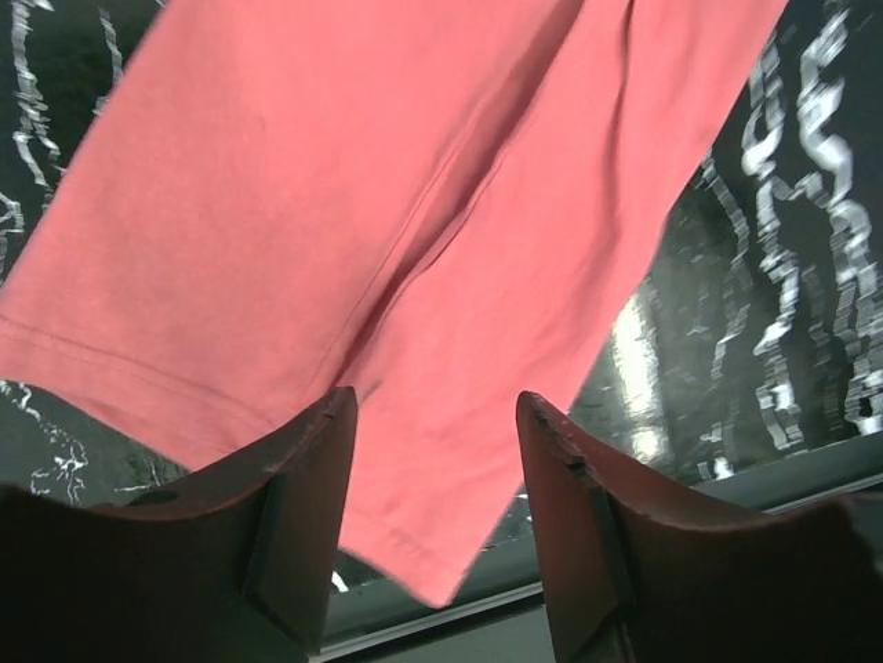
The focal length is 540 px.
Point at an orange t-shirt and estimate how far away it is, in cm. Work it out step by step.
Location: (406, 200)
Edge pixels: (137, 52), (620, 309)
Span in pixels = √((620 - 137)² + (309 - 52)²) = 547 px
Physical span ≈ 24.7 cm
Distance from the camera = focal length × physical span / span in pixels = 540 × 24.7 / 547 = 24.4 cm
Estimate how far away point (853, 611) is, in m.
0.033
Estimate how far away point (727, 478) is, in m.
0.314
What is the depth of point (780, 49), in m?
0.287
